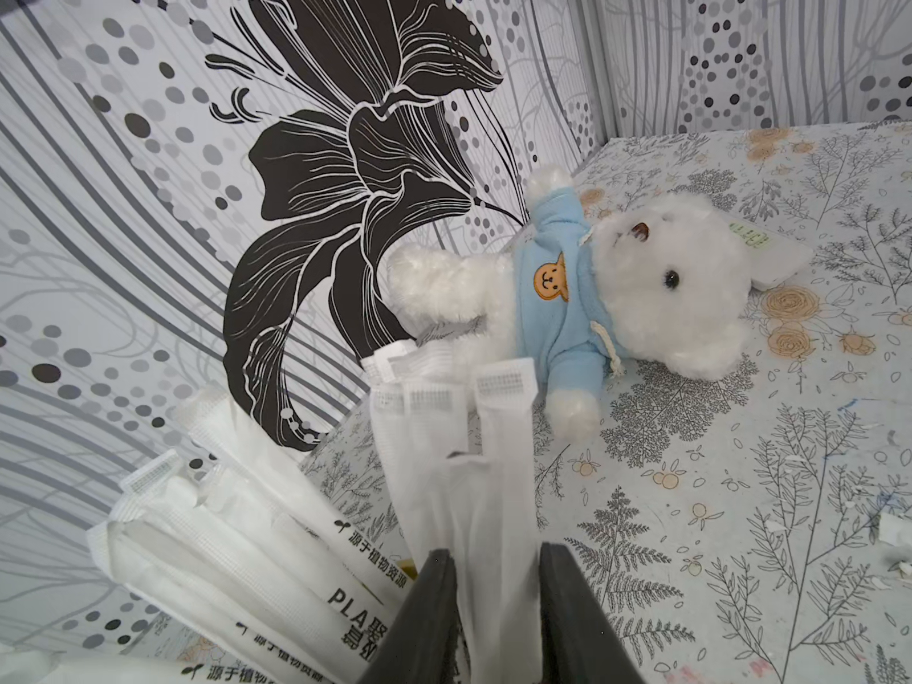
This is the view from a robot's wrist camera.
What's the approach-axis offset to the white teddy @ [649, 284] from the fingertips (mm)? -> Approximately 198 mm.
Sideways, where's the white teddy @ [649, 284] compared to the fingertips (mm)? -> 110 mm to the right, more or less.
